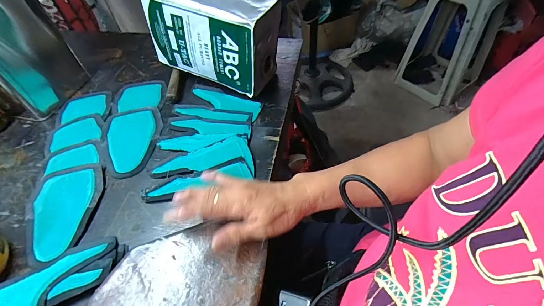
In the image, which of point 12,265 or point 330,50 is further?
point 330,50

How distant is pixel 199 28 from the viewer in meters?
0.488

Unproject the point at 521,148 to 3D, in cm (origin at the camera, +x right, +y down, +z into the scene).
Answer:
(16.2, -0.3, 18.4)

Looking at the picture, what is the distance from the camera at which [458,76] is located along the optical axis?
4.804 ft

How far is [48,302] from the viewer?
1.071 ft

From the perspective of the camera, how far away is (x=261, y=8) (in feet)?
1.531

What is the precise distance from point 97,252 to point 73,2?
2101mm

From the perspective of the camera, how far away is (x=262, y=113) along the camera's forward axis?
53.3cm

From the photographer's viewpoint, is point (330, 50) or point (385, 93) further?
point (330, 50)

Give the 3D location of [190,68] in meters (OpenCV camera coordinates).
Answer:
(-0.166, -0.172, 0.579)

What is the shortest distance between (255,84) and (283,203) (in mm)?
283

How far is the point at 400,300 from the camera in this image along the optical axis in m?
0.224

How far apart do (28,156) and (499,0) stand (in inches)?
63.48

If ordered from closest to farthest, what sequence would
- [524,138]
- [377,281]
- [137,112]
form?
[524,138] → [377,281] → [137,112]

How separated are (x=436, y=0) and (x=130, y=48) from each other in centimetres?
127.5

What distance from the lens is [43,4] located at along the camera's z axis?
1.616 m

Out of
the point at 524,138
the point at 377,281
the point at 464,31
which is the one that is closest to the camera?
the point at 524,138

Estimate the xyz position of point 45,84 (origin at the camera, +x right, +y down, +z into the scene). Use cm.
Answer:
(-48.7, -14.7, 61.0)

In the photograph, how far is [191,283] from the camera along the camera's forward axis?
0.327 metres

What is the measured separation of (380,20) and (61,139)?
1718 mm

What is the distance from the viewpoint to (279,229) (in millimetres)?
330

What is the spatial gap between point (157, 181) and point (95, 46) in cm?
49.9

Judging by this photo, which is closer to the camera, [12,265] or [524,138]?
[524,138]
